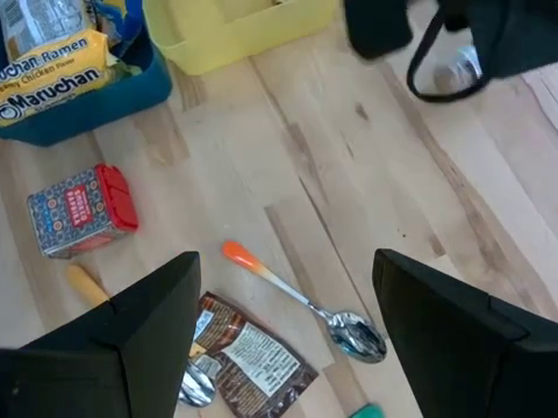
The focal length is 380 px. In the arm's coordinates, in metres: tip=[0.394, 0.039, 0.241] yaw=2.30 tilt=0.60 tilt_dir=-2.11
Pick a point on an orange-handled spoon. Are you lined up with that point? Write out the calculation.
Orange-handled spoon: pixel (352, 332)
Going straight down, the gripper lands at: (326, 280)
Offset right in the image ≈ 0.022 m
Offset up in the image ≈ -0.043 m
Image right, in the arm's axes = (cos(yaw), sin(yaw)) = (cos(2.30), sin(2.30)) = (-0.666, 0.746)
Image up, in the arm's axes = (-sin(yaw), cos(yaw)) = (-0.746, -0.666)
Move = offset right × image right + offset up × image up = 0.022 × (-0.666, 0.746) + (-0.043) × (-0.746, -0.666) = (0.017, 0.045) m
New position = tip + move = (0.394, 0.039) + (0.017, 0.045) = (0.411, 0.084) m
Distance to move = √(0.017² + 0.045²) = 0.048 m
Lined up (within 0.02 m)? 0.048 ≥ 0.02, so no
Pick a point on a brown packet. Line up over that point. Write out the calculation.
Brown packet: pixel (263, 375)
Going straight down, the gripper lands at: (326, 280)
Offset right in the image ≈ -0.058 m
Offset up in the image ≈ -0.083 m
Image right, in the arm's axes = (cos(yaw), sin(yaw)) = (cos(2.30), sin(2.30)) = (-0.666, 0.746)
Image up, in the arm's axes = (-sin(yaw), cos(yaw)) = (-0.746, -0.666)
Move = offset right × image right + offset up × image up = -0.058 × (-0.666, 0.746) + (-0.083) × (-0.746, -0.666) = (0.101, 0.012) m
New position = tip + move = (0.394, 0.039) + (0.101, 0.012) = (0.495, 0.051) m
Distance to move = √(0.101² + 0.012²) = 0.102 m
Lined up to begin with (within 0.02 m)? 0.102 ≥ 0.02, so no
